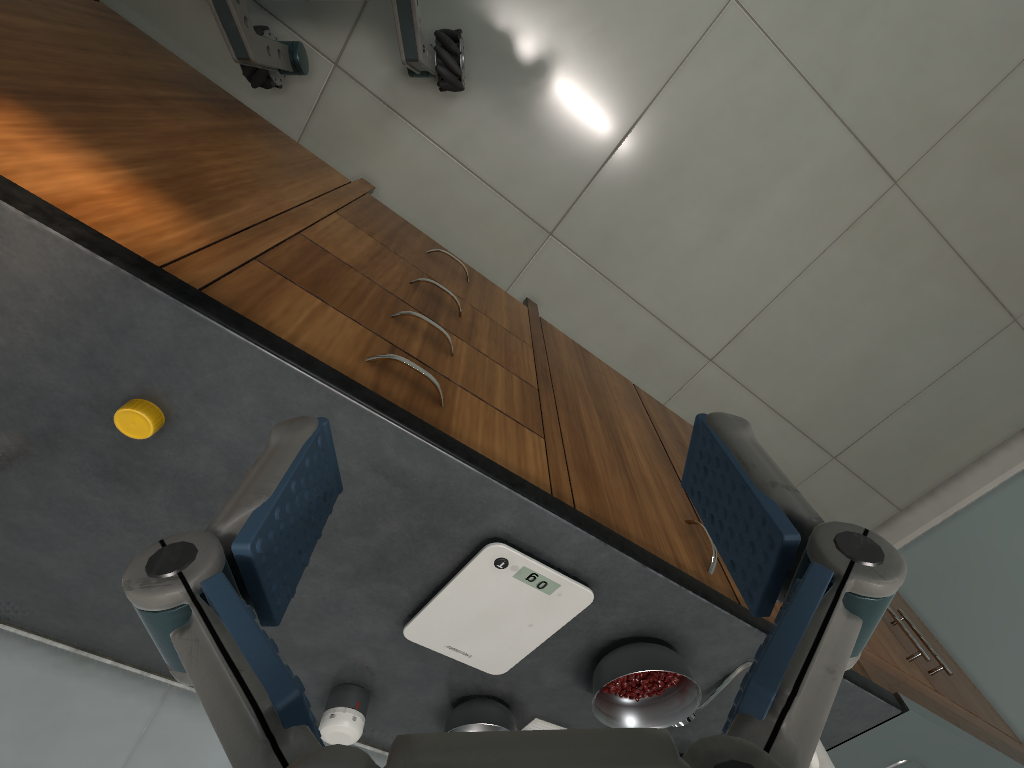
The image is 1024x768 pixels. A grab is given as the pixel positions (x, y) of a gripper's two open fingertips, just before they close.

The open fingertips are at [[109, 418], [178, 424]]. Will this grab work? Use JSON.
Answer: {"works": true}

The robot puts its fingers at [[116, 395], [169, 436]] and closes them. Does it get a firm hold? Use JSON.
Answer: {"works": true}

